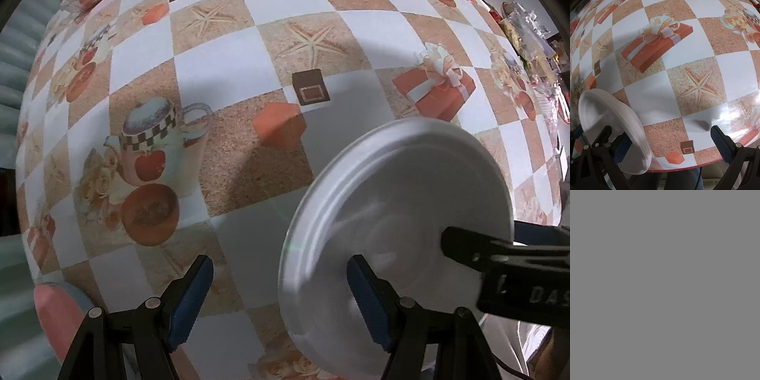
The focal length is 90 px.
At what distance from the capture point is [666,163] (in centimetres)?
13.3

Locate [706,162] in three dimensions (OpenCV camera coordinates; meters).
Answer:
(0.075, 0.126, 0.119)

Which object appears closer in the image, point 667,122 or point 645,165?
point 645,165

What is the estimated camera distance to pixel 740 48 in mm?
83

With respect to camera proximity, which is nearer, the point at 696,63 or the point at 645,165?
the point at 645,165

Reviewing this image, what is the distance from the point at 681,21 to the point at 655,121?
0.149m

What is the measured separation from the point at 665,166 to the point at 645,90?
14.9 centimetres

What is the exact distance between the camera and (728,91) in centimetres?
9.9

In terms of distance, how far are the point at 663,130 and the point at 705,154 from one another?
0.280ft

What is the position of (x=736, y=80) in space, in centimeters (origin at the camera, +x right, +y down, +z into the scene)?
(9.7, -2.1, 9.4)

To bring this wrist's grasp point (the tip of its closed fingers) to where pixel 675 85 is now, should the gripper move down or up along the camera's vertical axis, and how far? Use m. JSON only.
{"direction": "up", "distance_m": 0.054}

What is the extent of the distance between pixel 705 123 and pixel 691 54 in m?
0.095

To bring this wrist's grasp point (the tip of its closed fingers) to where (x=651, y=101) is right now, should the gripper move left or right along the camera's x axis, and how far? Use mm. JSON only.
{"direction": "left", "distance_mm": 31}

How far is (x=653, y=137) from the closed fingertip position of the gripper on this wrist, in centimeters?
4.1

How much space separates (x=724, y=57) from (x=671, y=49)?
0.236ft

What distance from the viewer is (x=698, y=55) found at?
100mm

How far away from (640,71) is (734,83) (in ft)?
0.425

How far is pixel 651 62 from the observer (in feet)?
0.366

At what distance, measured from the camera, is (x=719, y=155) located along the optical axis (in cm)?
11.2

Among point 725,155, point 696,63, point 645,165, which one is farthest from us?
point 696,63

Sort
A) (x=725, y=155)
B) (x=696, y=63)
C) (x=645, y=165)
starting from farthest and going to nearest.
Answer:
(x=696, y=63) → (x=645, y=165) → (x=725, y=155)

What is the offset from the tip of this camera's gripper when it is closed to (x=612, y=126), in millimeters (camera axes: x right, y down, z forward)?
(-111, 13, 12)

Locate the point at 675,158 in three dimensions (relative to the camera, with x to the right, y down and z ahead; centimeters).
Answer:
(1.5, 11.1, 12.7)

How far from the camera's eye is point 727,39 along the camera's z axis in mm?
86

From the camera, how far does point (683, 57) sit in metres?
0.104

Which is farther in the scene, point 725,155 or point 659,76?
point 659,76

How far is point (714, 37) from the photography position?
0.090 meters
